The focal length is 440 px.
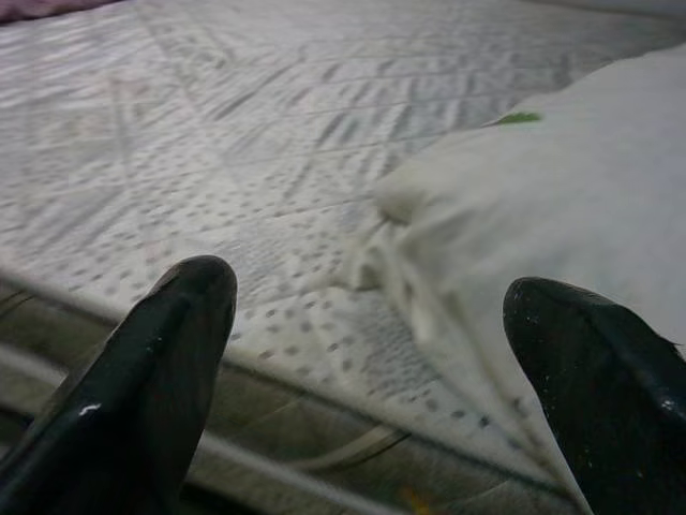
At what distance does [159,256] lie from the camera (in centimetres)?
34.9

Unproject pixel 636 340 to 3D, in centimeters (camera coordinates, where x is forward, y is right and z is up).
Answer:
(6.6, 4.5, -1.3)

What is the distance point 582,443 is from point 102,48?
0.839 m

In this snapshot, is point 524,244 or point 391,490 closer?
point 524,244

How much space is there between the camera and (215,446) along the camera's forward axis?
0.306m

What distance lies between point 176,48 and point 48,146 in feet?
1.109

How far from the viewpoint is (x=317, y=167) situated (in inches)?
18.35

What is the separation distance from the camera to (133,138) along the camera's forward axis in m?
0.486

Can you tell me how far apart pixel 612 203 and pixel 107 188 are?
0.414 m

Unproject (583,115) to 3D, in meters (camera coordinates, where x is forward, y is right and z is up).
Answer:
(0.282, 0.155, 0.092)

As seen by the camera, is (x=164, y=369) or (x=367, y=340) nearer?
(x=164, y=369)

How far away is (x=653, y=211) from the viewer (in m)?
0.215

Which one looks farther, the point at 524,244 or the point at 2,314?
the point at 2,314

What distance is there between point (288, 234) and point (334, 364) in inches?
5.34

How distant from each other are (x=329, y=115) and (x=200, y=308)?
523 millimetres

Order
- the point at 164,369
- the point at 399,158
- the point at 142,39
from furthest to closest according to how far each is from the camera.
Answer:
the point at 142,39, the point at 399,158, the point at 164,369

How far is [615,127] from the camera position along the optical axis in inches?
10.38

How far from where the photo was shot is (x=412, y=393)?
278mm

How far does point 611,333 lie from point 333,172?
0.411m

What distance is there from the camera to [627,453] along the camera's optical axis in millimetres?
64

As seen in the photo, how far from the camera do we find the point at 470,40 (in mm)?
868

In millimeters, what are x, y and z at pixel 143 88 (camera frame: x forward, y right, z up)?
(591, -277, 229)

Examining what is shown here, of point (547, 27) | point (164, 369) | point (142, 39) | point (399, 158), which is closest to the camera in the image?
point (164, 369)
